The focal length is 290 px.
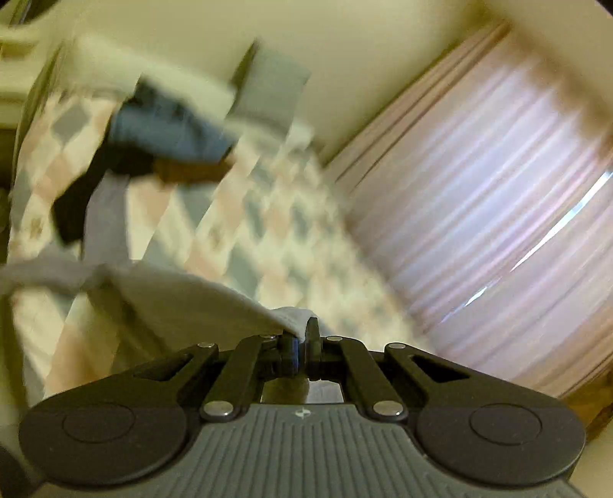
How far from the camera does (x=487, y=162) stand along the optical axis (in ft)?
5.244

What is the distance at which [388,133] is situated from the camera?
200.1cm

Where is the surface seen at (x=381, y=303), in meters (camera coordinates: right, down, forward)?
(0.353, 0.206, 1.323)

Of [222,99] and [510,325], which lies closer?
[222,99]

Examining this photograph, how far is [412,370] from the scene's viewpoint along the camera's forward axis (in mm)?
77

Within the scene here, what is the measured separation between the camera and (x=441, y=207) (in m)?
1.817

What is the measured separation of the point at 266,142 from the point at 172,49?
685mm

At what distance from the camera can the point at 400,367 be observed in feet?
0.268

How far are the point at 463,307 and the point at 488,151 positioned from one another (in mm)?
1098

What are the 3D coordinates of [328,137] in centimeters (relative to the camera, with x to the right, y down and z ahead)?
(16.4, -93.2, 205.6)

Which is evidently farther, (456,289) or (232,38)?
(456,289)

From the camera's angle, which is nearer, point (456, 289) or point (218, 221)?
point (218, 221)

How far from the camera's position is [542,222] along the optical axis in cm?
138.8

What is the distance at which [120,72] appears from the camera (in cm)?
70.3

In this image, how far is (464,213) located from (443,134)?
0.598 m

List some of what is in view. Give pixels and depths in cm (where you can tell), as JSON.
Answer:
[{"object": "grey garment", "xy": [184, 303]}, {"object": "bed", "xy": [268, 230], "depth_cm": 101.9}]

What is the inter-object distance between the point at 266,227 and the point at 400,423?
3.223 ft

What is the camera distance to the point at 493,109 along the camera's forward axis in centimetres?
152.2
